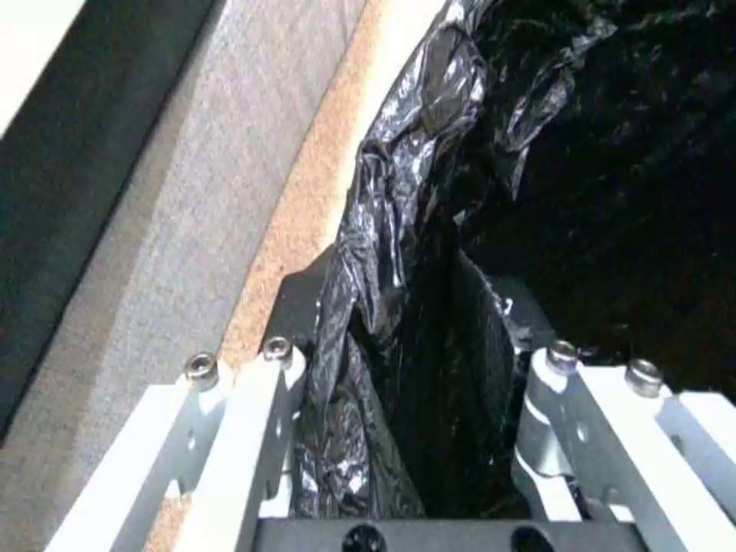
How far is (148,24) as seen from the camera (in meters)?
0.250

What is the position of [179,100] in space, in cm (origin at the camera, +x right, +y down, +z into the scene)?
(-14.6, -10.2, 28.8)

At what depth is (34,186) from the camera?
204 millimetres

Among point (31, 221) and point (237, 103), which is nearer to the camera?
point (31, 221)

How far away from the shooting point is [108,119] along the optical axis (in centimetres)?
23.7

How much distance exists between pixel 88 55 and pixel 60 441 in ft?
0.614

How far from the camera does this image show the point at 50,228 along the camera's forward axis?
0.709ft

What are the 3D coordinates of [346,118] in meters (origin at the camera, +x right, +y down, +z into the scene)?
(-0.025, -0.143, 0.452)

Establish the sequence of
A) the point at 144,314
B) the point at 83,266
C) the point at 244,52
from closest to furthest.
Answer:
the point at 83,266, the point at 144,314, the point at 244,52

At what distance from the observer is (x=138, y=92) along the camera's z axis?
9.97 inches

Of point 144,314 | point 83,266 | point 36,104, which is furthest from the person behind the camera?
point 144,314

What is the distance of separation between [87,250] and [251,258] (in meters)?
0.182

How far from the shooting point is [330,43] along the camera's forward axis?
46.7cm

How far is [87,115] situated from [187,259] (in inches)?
4.76

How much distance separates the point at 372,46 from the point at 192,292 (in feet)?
1.022

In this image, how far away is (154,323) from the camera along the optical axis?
12.01 inches

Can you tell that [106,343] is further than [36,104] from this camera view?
Yes

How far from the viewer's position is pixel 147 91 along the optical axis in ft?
0.852

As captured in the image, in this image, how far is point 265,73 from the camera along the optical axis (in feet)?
1.253

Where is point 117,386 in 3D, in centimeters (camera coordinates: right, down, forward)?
(-19.0, 6.3, 28.3)

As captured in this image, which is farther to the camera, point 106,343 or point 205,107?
point 205,107

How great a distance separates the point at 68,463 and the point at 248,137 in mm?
249

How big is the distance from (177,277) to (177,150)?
80 mm
